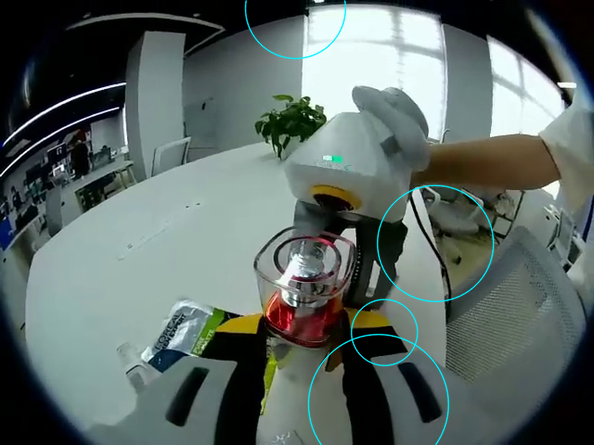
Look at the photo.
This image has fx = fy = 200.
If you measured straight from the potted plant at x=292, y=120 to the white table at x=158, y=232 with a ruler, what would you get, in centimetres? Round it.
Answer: 71 cm
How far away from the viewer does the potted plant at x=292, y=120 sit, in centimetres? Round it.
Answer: 80 cm
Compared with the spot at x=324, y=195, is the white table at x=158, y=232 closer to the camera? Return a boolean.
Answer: false
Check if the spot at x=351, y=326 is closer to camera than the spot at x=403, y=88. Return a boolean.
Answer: true
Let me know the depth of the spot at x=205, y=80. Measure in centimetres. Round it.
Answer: 232 cm
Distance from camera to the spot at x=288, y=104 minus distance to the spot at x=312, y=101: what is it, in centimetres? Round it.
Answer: -125 cm
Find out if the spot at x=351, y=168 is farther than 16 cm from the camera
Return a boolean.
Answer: false
